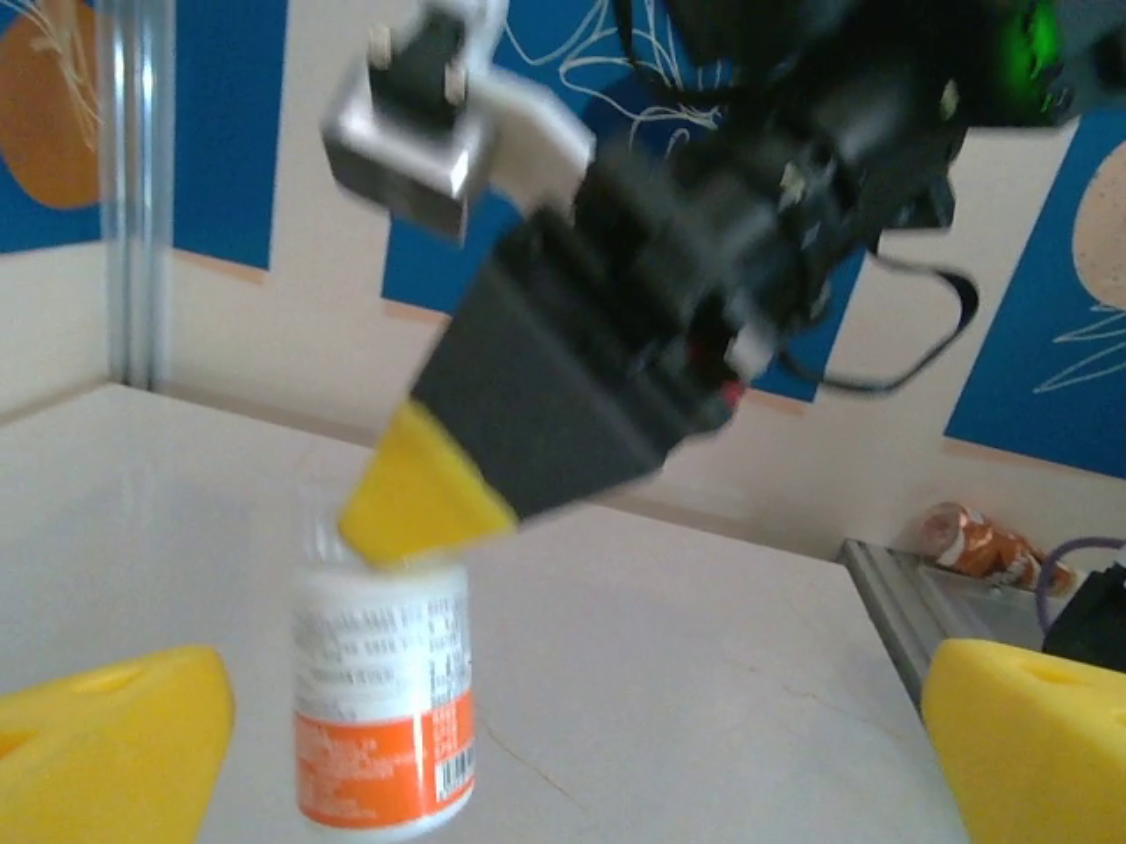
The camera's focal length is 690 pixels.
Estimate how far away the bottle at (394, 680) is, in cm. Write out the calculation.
Physical size ≈ 4.2 cm
Edge pixels: (295, 683), (471, 678)
Size in the image = √((471 − 295)² + (683 − 678)²) = 176 px
Depth = focal length × physical size / size in the image = 690 × 4.2 / 176 = 16.5 cm
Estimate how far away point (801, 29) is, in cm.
17.1
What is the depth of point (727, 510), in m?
0.688
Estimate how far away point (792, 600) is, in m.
0.555
